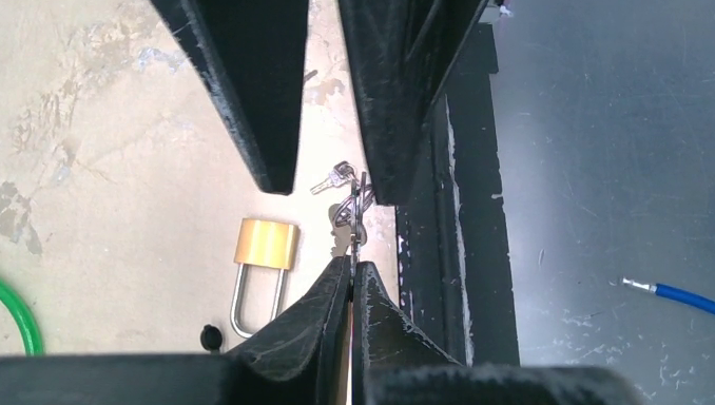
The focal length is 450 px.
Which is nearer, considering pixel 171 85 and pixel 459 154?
pixel 459 154

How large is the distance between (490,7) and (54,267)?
0.555 metres

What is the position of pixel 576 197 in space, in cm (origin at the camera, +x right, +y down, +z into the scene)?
(22.9, -0.5, 46.2)

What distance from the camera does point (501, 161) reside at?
476 mm

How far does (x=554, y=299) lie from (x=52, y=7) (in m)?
0.662

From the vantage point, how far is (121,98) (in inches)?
20.43

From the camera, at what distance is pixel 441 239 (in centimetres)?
45.7

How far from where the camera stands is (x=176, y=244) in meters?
0.470

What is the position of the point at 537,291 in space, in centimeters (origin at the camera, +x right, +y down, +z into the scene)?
(17.7, 8.7, 43.7)

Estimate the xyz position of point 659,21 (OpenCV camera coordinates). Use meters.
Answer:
(0.362, -0.217, 0.518)

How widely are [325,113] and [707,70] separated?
0.444 metres

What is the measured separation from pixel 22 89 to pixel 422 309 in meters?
0.509

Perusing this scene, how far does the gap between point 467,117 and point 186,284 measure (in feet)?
1.119

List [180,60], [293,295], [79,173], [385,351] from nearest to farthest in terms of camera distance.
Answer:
1. [385,351]
2. [293,295]
3. [79,173]
4. [180,60]

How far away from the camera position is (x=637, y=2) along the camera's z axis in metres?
0.526

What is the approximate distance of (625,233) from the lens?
1.477ft

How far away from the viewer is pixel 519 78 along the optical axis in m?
0.503

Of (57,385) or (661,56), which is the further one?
(661,56)

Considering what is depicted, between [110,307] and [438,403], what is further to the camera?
[110,307]

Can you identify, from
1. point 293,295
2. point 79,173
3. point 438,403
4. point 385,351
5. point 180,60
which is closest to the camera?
point 438,403

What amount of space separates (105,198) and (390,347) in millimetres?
490

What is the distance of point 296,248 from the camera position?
0.465 meters

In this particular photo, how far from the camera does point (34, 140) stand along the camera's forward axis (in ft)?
1.666
